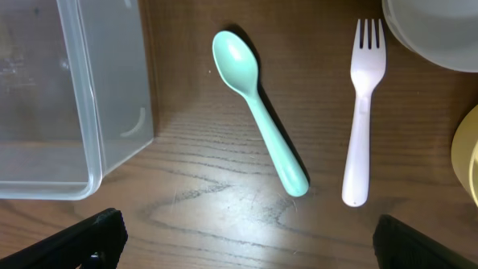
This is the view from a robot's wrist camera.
How far does the TCP still need to travel forward to reach the level of the container at x=72, y=125 (m)? Roughly is fine. Leave out the unit.
0.18
Compared with the jaws, is the container at x=72, y=125 on the left or the right?
left
